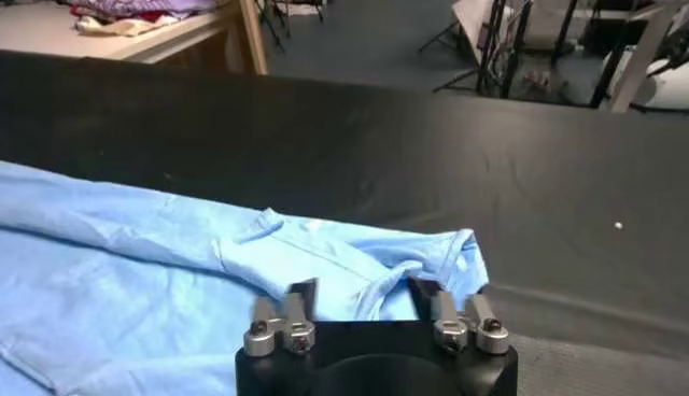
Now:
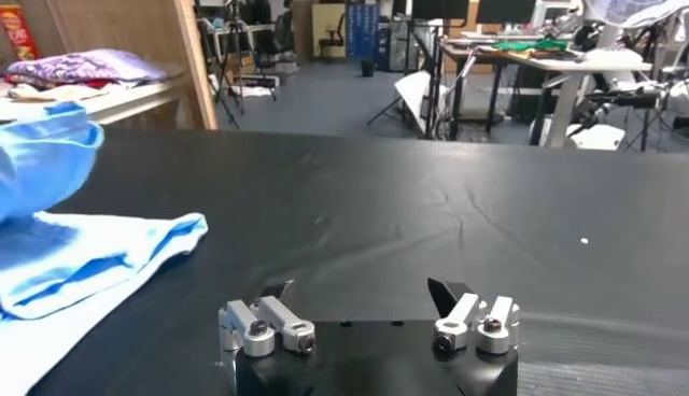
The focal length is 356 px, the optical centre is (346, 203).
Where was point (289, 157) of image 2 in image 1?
[336, 112]
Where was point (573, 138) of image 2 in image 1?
[654, 78]
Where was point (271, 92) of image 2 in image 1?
[318, 10]
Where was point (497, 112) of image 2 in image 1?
[568, 40]
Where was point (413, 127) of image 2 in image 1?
[469, 57]
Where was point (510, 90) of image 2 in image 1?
[589, 13]
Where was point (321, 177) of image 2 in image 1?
[367, 136]
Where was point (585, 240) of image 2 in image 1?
[618, 225]
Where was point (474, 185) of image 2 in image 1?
[518, 154]
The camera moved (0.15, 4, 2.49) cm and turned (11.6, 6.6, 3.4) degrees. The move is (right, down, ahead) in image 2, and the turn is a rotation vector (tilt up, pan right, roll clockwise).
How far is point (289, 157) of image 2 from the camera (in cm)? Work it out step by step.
In image 1: (336, 112)
Lens distortion: small
Corrected for the turn = (336, 112) rotated by (-11.6, -6.6, -3.4) degrees = (292, 187)
Shift in y = 187 - 157 = 30 px
Pixels from centre = 187 - 203 = -16 px
Depth = (focal length * move down - pixels from centre * move ahead) / shift = (356 * 4 - (-16) * 2.49) / 30 = (1424 - (-39.84)) / 30 = 1463.84 / 30 = 48.8 cm
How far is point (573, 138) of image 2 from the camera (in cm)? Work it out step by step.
In image 1: (654, 78)
Lens distortion: small
Corrected for the turn = (654, 78) rotated by (-11.6, -6.6, -3.4) degrees = (571, 147)
Shift in y = 147 - 138 = 9 px, too small to triangulate
Depth by eye ≈ 231.8 cm
